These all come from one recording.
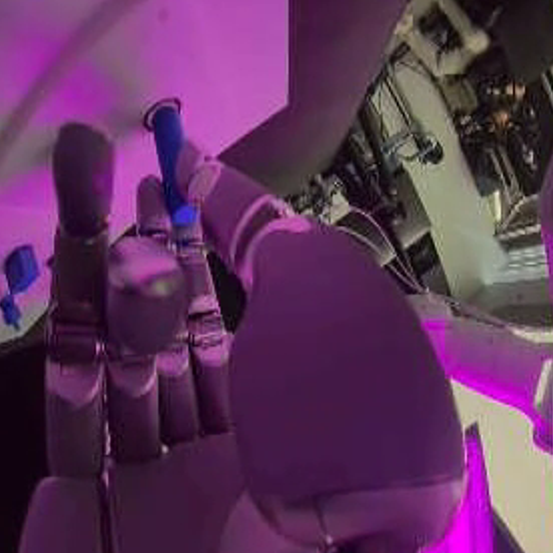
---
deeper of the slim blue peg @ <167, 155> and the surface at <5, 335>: The surface at <5, 335>.
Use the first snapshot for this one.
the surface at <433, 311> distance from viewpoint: 43.6 cm.
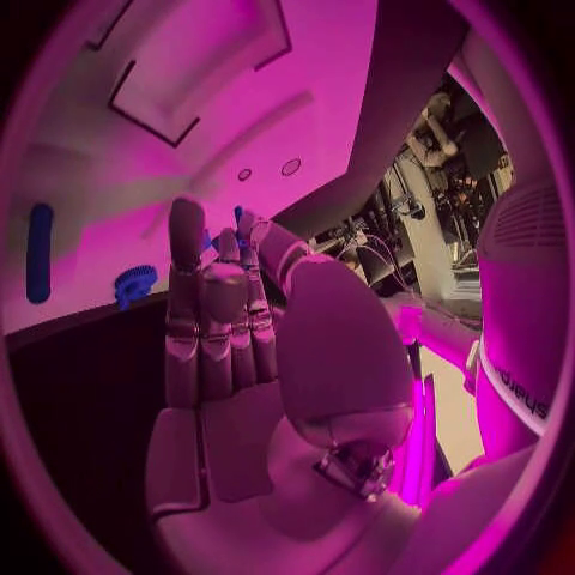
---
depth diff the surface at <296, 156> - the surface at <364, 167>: -9.5 cm.
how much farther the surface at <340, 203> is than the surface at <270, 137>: 28.1 cm.
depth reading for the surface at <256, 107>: 7.5 cm.
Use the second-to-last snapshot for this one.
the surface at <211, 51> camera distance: 11.4 cm.
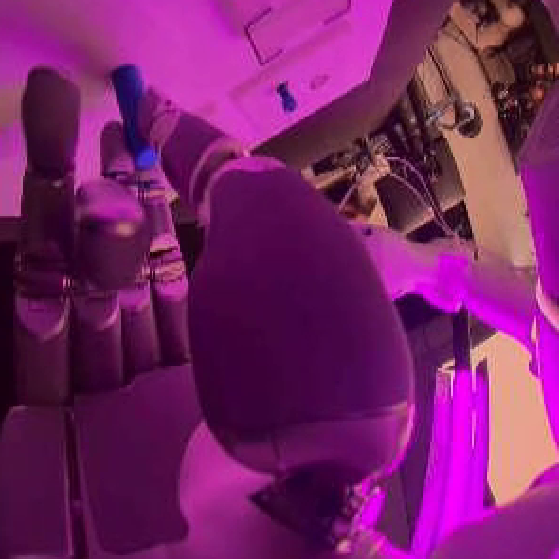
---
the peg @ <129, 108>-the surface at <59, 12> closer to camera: The surface at <59, 12>.
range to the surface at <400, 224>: 147.4 cm.
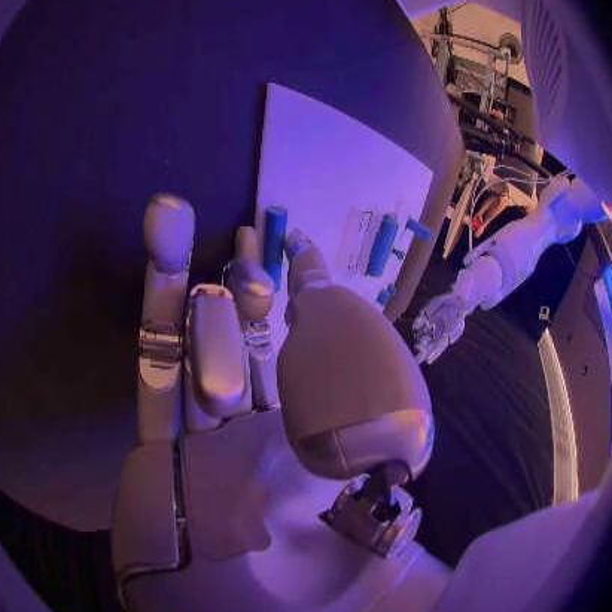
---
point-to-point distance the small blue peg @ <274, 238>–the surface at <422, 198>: 35.1 cm.
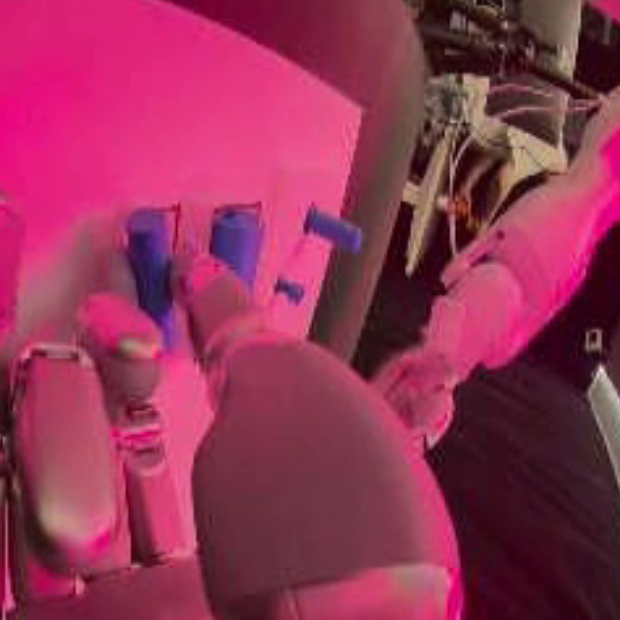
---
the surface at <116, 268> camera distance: 12.7 cm.
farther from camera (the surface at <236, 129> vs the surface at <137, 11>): The surface at <236, 129>.
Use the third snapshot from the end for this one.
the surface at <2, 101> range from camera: 5.9 cm.
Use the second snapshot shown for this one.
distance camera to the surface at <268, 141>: 10.6 cm.
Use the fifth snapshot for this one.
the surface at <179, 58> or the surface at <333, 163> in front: The surface at <179, 58>.
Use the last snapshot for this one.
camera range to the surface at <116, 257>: 12.5 cm.
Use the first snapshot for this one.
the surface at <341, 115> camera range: 35.0 cm.
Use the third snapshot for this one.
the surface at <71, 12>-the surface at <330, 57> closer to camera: The surface at <71, 12>.
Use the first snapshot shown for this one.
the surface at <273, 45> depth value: 14.0 cm.
